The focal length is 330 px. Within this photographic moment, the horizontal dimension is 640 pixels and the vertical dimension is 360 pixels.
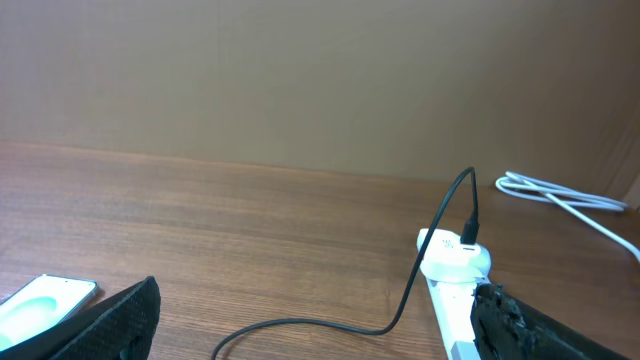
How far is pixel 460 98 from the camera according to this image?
572mm

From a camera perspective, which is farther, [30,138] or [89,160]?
[30,138]

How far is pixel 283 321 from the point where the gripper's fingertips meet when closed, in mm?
243

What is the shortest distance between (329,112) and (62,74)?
50.7 centimetres

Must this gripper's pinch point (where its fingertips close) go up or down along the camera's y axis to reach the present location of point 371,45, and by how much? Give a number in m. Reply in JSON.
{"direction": "up", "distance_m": 0.259}

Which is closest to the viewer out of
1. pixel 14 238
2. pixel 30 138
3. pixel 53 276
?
pixel 53 276

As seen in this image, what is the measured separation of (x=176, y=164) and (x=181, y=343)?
0.411m

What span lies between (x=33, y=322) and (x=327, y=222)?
0.335 metres

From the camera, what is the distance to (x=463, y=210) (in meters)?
0.541

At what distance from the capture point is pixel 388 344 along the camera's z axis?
29.8cm

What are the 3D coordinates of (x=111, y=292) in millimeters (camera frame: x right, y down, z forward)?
(-211, 116, 330)

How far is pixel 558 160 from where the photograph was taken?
0.607 m

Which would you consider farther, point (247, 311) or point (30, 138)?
point (30, 138)

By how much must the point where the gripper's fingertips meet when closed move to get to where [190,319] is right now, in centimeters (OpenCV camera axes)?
(-12.0, 9.9, 21.3)

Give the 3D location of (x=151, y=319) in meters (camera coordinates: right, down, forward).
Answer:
(-0.047, 0.040, 0.091)

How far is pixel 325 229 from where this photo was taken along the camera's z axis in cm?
46.2

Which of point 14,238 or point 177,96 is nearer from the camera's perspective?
point 14,238

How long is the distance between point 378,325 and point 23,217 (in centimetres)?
48.2

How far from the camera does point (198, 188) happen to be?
54.4 cm

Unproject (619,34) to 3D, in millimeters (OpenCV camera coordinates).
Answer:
(479, -229, 511)

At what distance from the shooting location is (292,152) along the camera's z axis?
0.640m

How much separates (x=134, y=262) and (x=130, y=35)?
1.362 feet

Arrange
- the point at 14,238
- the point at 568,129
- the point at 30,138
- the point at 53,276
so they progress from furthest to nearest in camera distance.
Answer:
the point at 30,138 > the point at 568,129 > the point at 14,238 > the point at 53,276

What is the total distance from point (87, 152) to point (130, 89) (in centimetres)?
16.6

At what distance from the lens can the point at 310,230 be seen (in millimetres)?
457

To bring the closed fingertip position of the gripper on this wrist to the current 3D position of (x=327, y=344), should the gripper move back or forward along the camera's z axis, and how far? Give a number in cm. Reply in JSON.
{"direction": "forward", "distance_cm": 19.9}

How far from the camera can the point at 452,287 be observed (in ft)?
1.099
